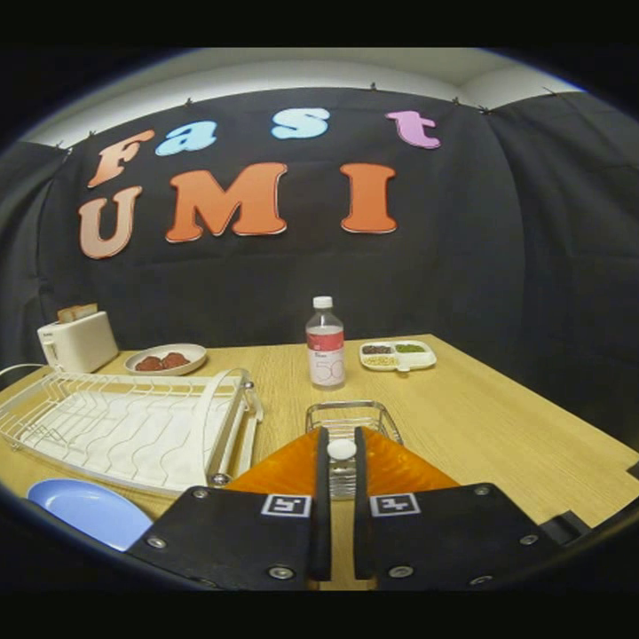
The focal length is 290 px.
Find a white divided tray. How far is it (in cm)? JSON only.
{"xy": [397, 354], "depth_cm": 59.6}
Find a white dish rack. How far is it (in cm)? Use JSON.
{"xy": [121, 421], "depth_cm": 33.5}
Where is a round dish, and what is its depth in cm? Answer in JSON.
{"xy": [165, 358], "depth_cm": 58.3}
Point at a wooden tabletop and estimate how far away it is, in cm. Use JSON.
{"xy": [511, 426], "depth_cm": 33.5}
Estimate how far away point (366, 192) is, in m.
0.709
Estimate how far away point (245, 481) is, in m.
0.088
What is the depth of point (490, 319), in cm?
82.3
